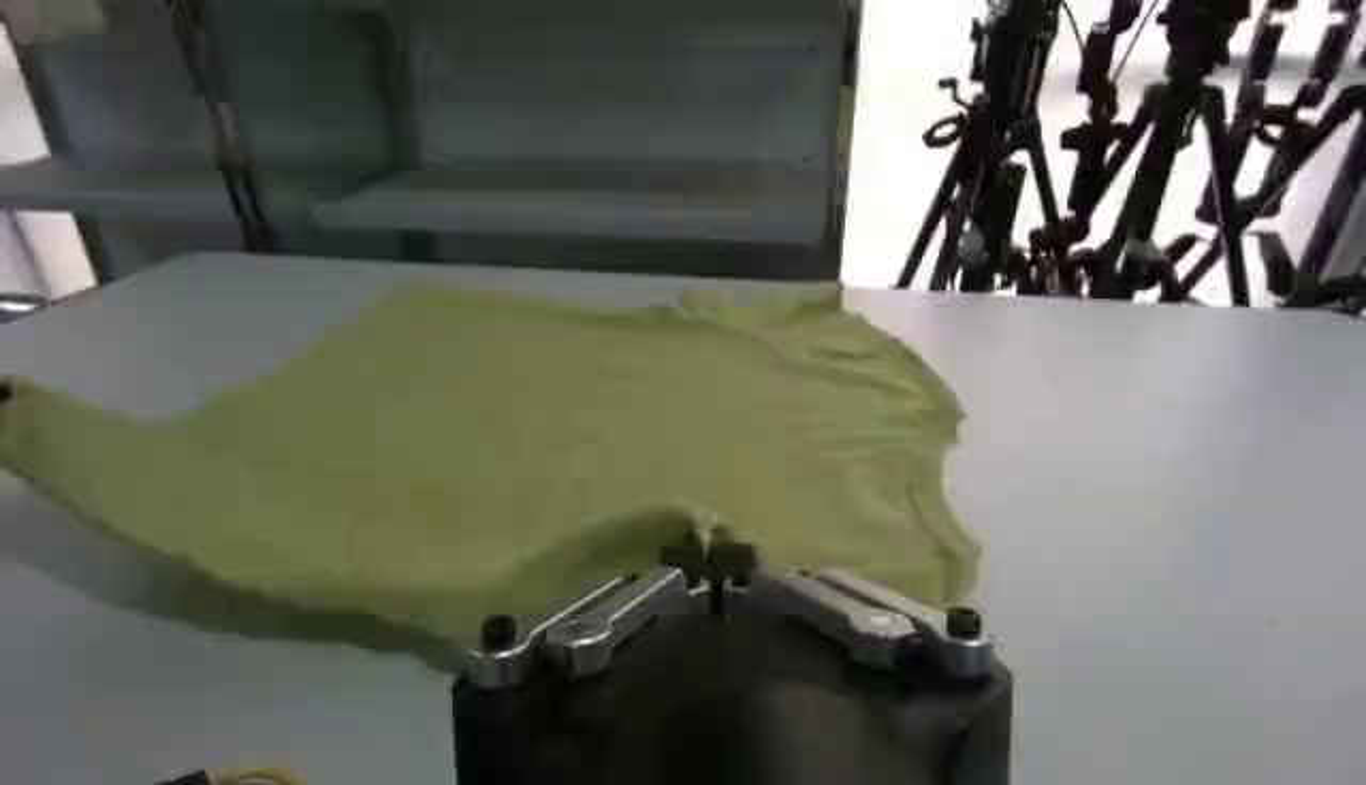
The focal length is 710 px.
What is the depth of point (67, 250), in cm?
214.9
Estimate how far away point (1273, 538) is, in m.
0.357
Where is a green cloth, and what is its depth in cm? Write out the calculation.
Location: (466, 463)
Opposite edges: (43, 490), (956, 422)
Apparent span = √((956 - 43)² + (490 - 422)²) = 916 px
True span ≈ 50.7 cm
Depth = focal length · true span / apparent span = 710 · 50.7 / 916 = 39.3 cm
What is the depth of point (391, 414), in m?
0.484
